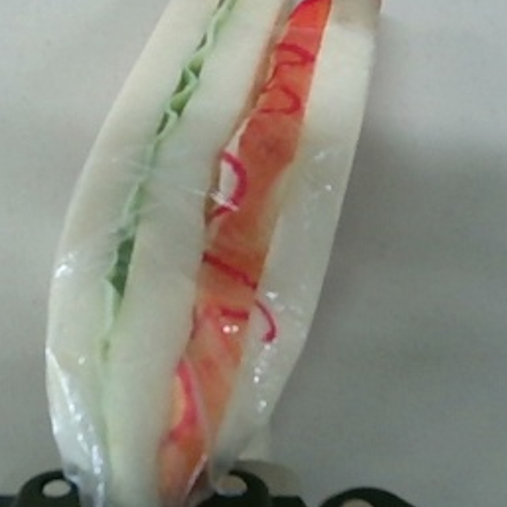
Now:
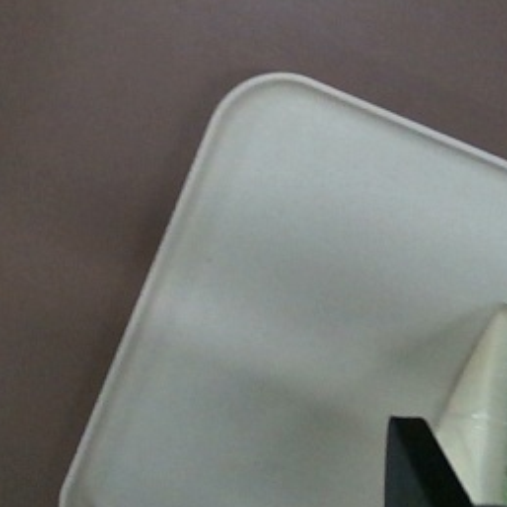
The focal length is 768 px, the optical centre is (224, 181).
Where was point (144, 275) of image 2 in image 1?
out of view
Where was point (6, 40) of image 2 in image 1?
out of view
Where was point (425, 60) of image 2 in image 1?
out of view
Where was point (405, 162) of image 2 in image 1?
out of view
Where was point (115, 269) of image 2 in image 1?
out of view
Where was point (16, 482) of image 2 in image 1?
out of view
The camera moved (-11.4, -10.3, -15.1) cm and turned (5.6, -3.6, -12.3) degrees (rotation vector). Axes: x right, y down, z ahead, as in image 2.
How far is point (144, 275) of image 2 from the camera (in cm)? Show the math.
Match in image 1: out of view, so can't triangulate
Estimated depth ≈ 37.1 cm
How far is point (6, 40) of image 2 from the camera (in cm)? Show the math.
Match in image 1: out of view, so can't triangulate
Estimated depth ≈ 36.4 cm
